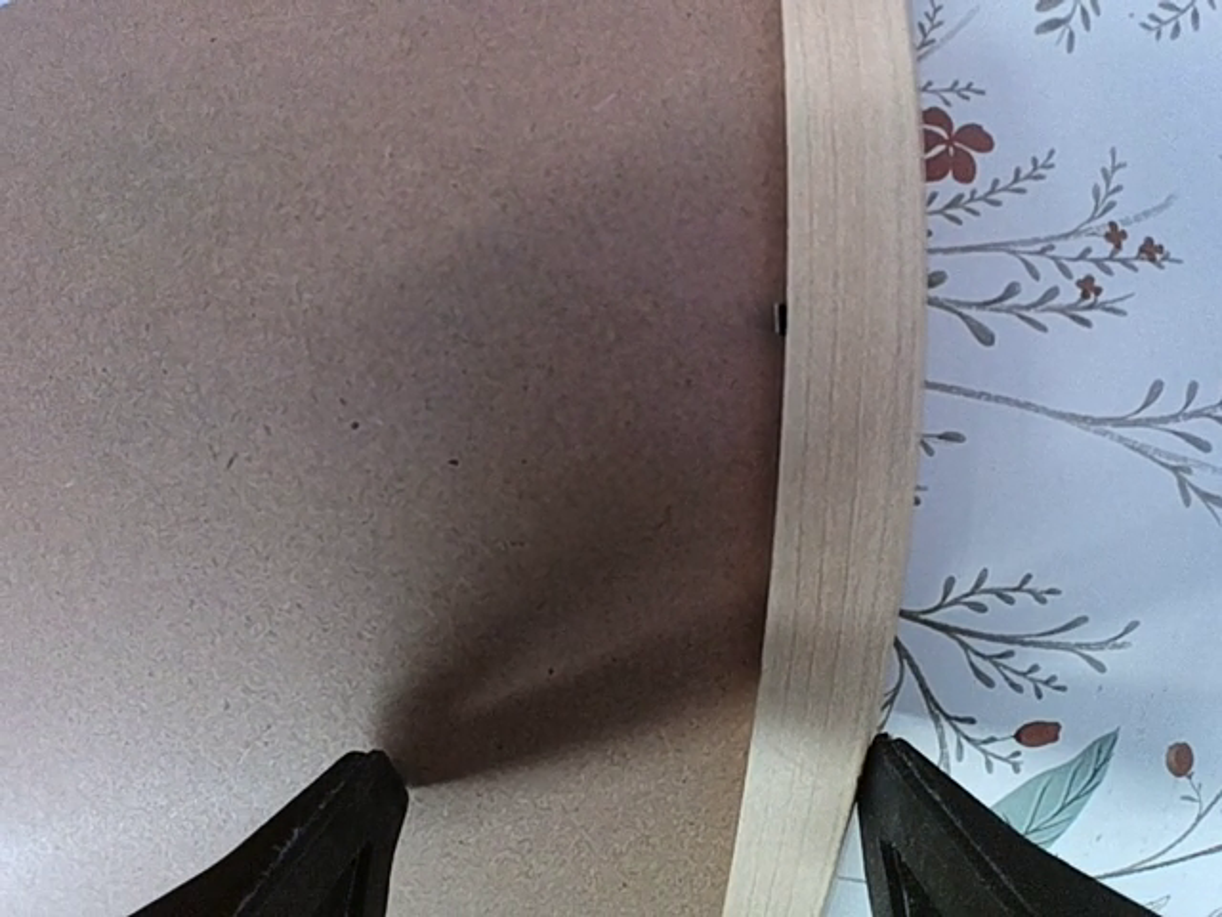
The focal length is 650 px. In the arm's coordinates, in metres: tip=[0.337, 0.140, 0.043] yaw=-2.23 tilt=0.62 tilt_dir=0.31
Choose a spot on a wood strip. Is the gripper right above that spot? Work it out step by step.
Wood strip: pixel (854, 344)
Where the gripper would land: (637, 774)
Error right in the picture ≈ 0.028 m
Error up in the picture ≈ 0.066 m
Picture right, in the arm's axes = (cos(yaw), sin(yaw)) = (cos(-2.23), sin(-2.23)) = (-0.612, -0.790)
Picture up, in the arm's axes = (-sin(yaw), cos(yaw)) = (0.790, -0.612)
Move = error right * picture right + error up * picture up = 0.028 * (-0.612, -0.790) + 0.066 * (0.790, -0.612) = (0.035, -0.063) m
Target = tip + move = (0.337, 0.140) + (0.035, -0.063) = (0.372, 0.077) m
Distance to move = sqrt(0.035^2 + (-0.063)^2) = 0.072 m
Lined up (within 0.02 m)? 0.072 >= 0.02, so no
